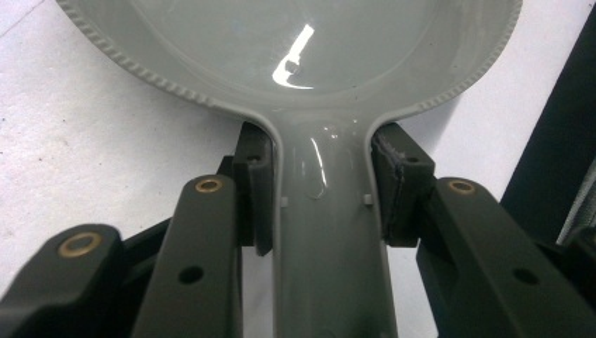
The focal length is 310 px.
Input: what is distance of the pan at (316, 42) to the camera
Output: 0.120 m
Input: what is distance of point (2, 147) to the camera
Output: 0.104 m
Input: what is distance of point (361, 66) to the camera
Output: 0.122 m
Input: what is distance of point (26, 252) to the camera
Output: 0.100 m
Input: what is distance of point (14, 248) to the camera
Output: 0.099 m
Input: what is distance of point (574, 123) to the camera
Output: 0.149 m
